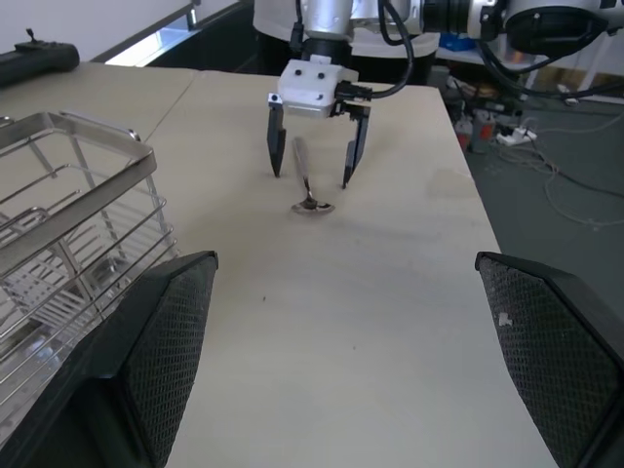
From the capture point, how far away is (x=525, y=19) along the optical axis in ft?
0.988

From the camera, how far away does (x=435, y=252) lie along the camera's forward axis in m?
0.344

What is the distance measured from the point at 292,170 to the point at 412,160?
0.479ft

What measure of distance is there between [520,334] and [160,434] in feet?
0.244

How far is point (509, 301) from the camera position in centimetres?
8.7

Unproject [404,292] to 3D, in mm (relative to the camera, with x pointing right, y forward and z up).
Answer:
(73, 308, -46)

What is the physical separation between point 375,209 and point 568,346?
322 millimetres

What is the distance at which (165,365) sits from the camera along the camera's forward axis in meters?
0.070

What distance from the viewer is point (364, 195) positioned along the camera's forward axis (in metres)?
0.400

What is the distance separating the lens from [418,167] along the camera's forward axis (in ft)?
1.470

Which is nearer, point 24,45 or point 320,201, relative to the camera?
point 320,201

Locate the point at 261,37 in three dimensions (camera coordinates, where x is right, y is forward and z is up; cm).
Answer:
(-10.6, 80.1, 41.2)

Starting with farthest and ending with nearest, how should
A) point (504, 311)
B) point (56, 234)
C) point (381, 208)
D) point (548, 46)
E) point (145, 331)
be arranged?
point (381, 208)
point (548, 46)
point (56, 234)
point (504, 311)
point (145, 331)

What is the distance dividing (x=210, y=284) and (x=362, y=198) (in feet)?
1.026

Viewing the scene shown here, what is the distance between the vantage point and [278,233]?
13.85 inches

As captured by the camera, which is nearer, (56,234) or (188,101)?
(56,234)

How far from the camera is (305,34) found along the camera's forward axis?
1.166 ft

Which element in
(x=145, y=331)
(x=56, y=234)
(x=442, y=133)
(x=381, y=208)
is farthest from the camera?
(x=442, y=133)

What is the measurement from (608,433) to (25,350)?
30.3cm

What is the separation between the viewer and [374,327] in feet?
0.923

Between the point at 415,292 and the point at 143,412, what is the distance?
0.269m

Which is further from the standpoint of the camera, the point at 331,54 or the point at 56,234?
the point at 331,54

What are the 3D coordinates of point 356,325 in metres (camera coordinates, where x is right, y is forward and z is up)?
(0.032, 0.282, -0.066)
